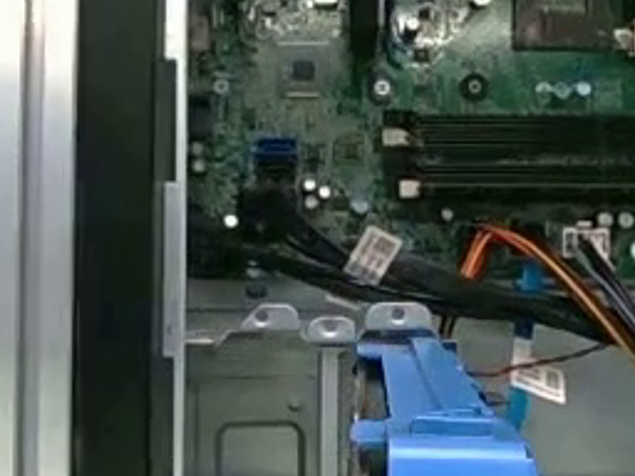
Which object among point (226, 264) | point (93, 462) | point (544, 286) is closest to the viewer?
point (93, 462)

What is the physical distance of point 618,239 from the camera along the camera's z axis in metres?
0.399

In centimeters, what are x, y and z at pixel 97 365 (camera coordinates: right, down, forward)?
(-5.4, 3.1, 24.5)

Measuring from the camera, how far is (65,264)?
423 mm

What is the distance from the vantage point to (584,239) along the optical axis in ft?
1.240

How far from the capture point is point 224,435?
41.4cm

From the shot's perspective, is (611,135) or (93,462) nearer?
(93,462)

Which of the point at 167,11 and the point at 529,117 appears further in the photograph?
the point at 529,117

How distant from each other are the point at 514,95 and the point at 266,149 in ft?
0.348

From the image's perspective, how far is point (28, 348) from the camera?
42.1cm

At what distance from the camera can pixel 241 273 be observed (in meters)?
0.396

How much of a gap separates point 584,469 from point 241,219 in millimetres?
181

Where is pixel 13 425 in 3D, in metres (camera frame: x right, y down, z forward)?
(-0.127, 0.078, 0.418)

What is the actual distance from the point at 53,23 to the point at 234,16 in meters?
0.082

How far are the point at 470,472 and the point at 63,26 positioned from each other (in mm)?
358

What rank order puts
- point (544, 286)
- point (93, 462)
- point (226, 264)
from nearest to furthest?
point (93, 462) → point (544, 286) → point (226, 264)

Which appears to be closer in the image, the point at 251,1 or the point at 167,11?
the point at 167,11

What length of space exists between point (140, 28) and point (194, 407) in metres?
0.205

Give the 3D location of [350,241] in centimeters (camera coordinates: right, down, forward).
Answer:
(1.4, 0.1, 40.4)

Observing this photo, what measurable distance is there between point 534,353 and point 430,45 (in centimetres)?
13.7

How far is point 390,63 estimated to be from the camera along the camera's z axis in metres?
0.410

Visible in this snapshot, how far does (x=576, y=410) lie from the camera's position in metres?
0.417

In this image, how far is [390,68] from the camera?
41.0 cm
